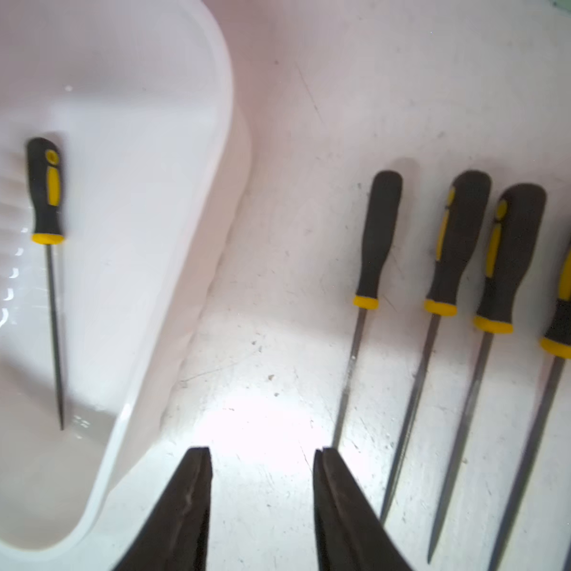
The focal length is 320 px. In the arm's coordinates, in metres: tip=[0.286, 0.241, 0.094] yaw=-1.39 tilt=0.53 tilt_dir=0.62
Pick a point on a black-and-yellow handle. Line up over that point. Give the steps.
Black-and-yellow handle: pixel (522, 201)
Where the gripper would land: (308, 384)
Error right in the image ≈ 0.095 m
Error up in the image ≈ 0.085 m
Image right, in the arm's axes = (cos(yaw), sin(yaw)) = (cos(-1.39), sin(-1.39)) = (0.180, -0.984)
Image up, in the arm's axes = (-sin(yaw), cos(yaw)) = (0.984, 0.180)
Move = error right × image right + error up × image up = 0.095 × (0.180, -0.984) + 0.085 × (0.984, 0.180) = (0.101, -0.078) m
Target = tip + move = (0.286, 0.241) + (0.101, -0.078) = (0.387, 0.163) m
Distance to move = √(0.101² + (-0.078)²) = 0.128 m
Lined up already (within 0.02 m)? 0.128 ≥ 0.02, so no
